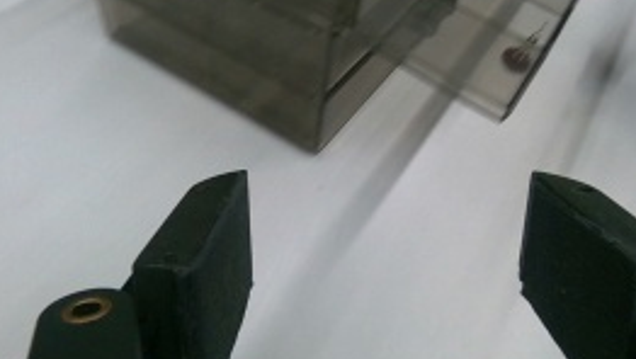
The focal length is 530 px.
In the depth comparison of pixel (506, 122) and pixel (236, 357), the closer one is pixel (236, 357).
The camera sees pixel (93, 277) at a depth of 20.6 cm.
The distance of pixel (455, 42) from pixel (506, 122) is about 12.3 cm.
